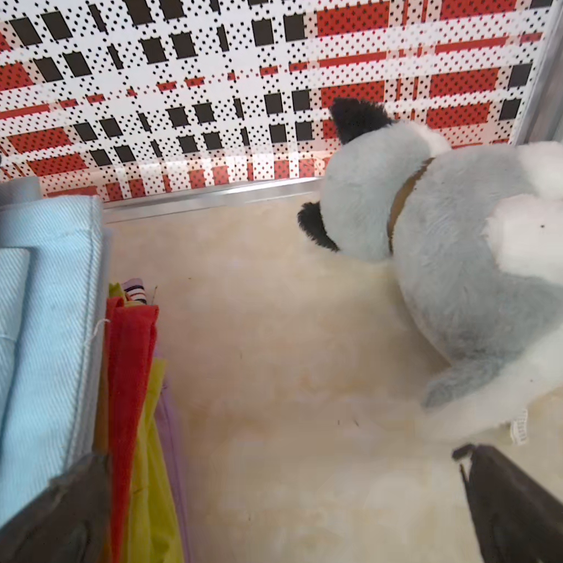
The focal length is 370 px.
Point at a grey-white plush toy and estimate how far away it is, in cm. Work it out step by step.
Position in the image: (469, 264)
Endpoints: (455, 440), (507, 146)
Apparent span = sqrt((507 - 455)^2 + (440 - 146)^2) = 299 px
Actual span ≈ 17.0 cm
Depth = focal length * actual span / apparent span = 370 * 17.0 / 299 = 21.0 cm
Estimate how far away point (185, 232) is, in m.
0.403
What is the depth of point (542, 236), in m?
0.185
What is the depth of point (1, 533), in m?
0.064
